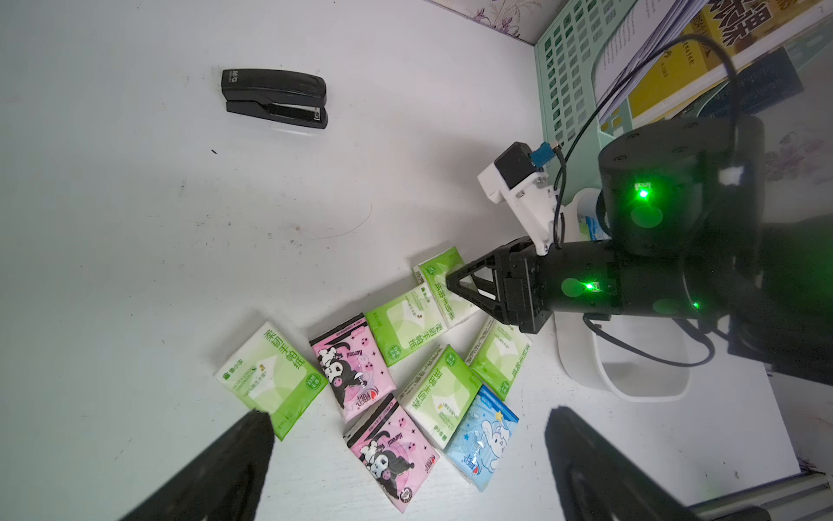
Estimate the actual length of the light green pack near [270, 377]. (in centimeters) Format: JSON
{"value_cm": 7.1}
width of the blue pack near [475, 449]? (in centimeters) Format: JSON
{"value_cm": 5.2}
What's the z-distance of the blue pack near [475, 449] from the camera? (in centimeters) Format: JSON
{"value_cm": 27.8}
